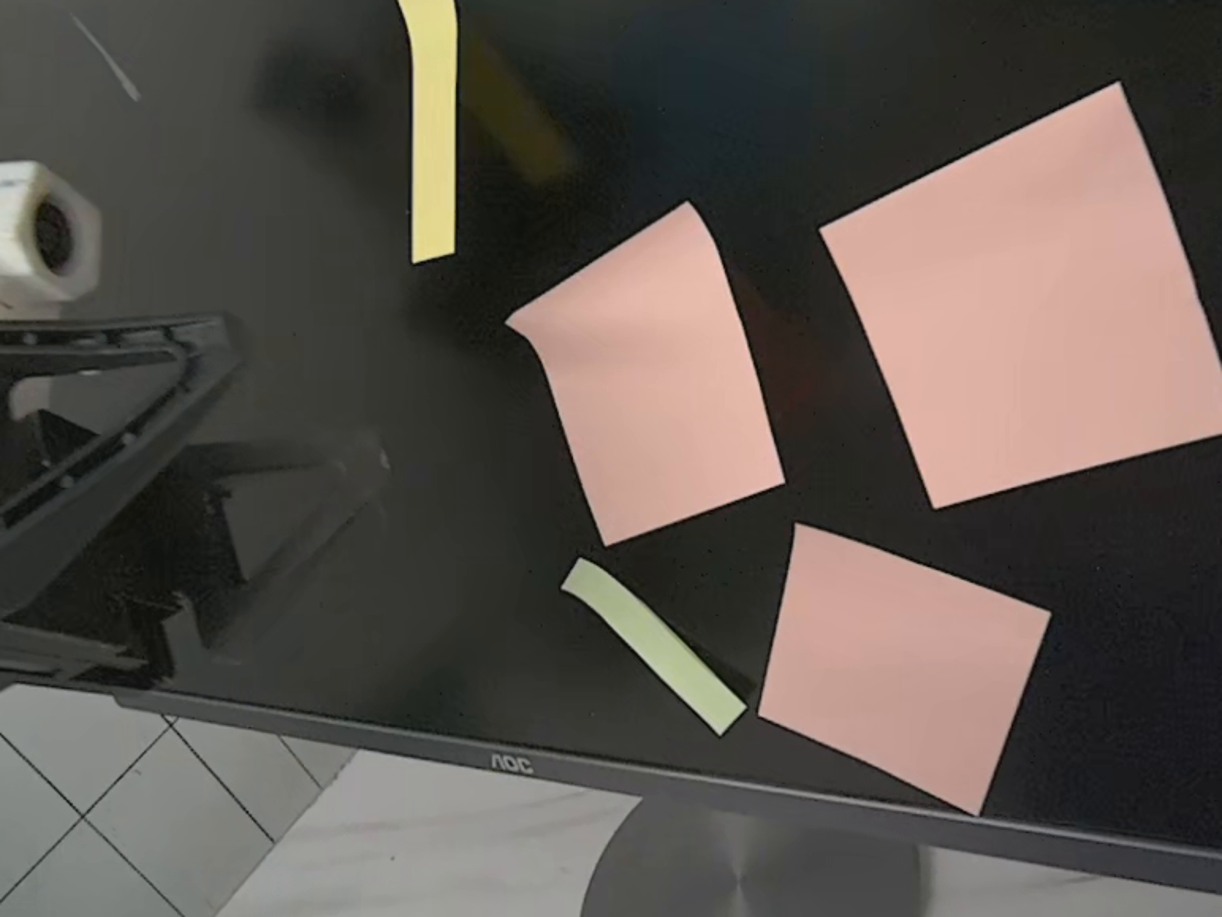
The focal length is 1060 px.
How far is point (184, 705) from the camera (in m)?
0.58
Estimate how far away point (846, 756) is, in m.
0.37
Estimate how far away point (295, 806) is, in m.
0.92
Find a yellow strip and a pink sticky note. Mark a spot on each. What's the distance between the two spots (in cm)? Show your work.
Yellow strip: pixel (588, 583), depth ≈ 38.4 cm
Pink sticky note: pixel (1020, 279), depth ≈ 26.0 cm
Gap across the image ≈ 13.9 cm
Depth gap = 38.4 - 26.0 = 12.4 cm
Total distance = sqrt(gap across the image^2 + depth gap^2) = sqrt(13.9^2 + 12.4^2) = 18.6 cm
